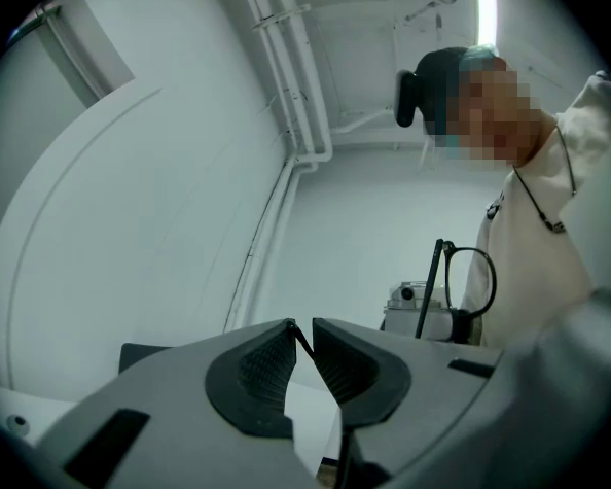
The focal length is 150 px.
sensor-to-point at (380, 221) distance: 1345 mm
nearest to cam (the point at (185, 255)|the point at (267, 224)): the point at (185, 255)
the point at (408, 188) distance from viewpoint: 1493 mm
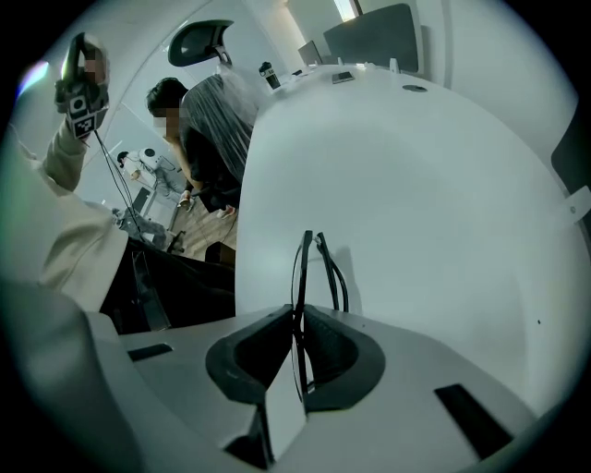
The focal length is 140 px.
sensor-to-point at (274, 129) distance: 322 mm
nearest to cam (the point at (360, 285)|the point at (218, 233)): the point at (360, 285)
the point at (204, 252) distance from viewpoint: 1533 mm
